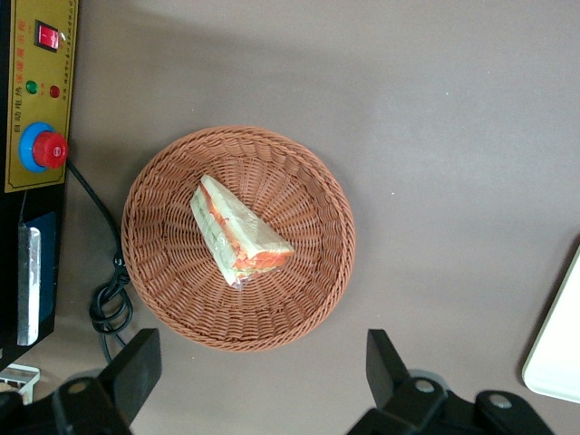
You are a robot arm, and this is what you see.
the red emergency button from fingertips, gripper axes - 26.6cm to the left, 9.4cm up, 25.7cm forward
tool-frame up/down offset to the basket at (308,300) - 10.4cm down
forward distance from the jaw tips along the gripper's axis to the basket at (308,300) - 29.8cm
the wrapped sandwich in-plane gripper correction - 4.5cm to the left, 0.5cm up
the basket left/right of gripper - Right
